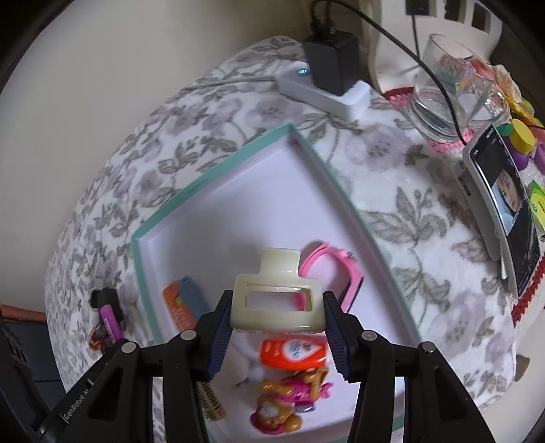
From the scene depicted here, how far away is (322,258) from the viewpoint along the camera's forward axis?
0.567ft

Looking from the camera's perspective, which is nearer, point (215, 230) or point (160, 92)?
point (215, 230)

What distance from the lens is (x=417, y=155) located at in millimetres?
165

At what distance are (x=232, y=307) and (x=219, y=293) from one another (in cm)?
9.7

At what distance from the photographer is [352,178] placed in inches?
7.12

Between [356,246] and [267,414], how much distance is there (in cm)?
15.9

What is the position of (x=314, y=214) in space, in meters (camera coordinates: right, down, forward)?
(0.034, -0.023, 0.183)

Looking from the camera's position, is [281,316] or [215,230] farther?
[215,230]

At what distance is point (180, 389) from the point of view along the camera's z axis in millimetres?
46

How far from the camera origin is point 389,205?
16.5 cm

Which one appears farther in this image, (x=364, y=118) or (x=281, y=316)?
(x=364, y=118)

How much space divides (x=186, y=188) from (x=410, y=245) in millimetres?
222

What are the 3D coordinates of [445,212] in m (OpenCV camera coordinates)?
(0.157, -0.026, 0.147)

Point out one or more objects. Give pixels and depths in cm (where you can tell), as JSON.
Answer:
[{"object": "phone", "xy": [508, 208]}, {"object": "orange tube", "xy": [293, 353], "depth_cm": 14.2}, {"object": "orange card pack", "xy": [181, 307], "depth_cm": 18.1}, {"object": "glass", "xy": [432, 105]}, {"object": "tray", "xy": [218, 174], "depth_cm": 20.3}, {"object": "comb", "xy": [211, 402], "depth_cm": 16.3}]

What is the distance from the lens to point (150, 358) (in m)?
0.062

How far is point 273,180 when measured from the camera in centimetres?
20.2

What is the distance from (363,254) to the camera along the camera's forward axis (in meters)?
0.162

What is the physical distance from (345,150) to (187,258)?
0.201 meters
